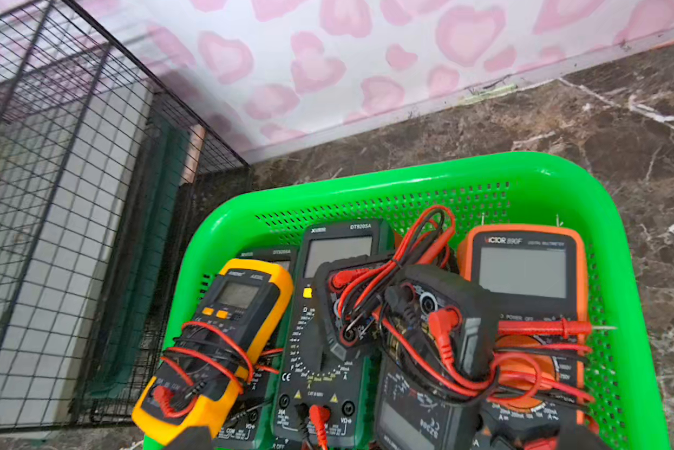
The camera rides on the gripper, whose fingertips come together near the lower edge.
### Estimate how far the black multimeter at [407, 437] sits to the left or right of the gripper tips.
With respect to the gripper tips, the lateral displacement of the black multimeter at [407, 437] is 14 mm right.

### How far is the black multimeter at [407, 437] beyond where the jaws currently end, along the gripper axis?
The along-axis distance from the fingertips to the black multimeter at [407, 437] works out to 86 mm.

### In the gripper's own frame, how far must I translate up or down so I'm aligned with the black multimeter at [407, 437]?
For the arm to point straight at the black multimeter at [407, 437], its up/down shift in the end effector's frame is 112 mm down.

